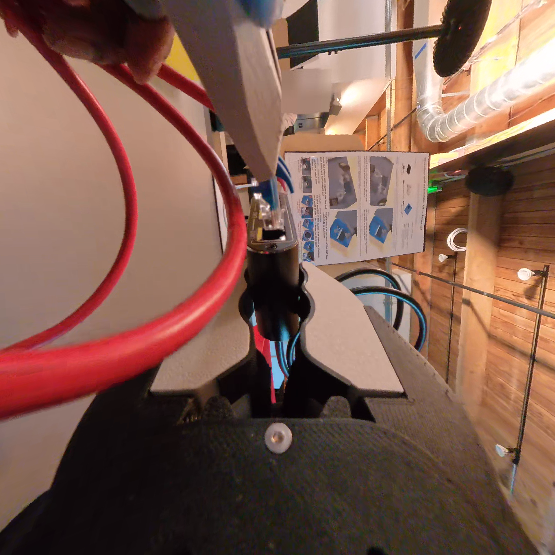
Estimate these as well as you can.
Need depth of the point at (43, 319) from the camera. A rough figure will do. 6 in
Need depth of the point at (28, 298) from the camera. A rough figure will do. 5 in
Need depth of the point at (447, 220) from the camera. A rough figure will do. 145 in
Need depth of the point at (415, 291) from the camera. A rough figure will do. 172 in
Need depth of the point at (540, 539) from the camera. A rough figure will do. 104 in
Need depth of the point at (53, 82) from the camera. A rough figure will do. 6 in
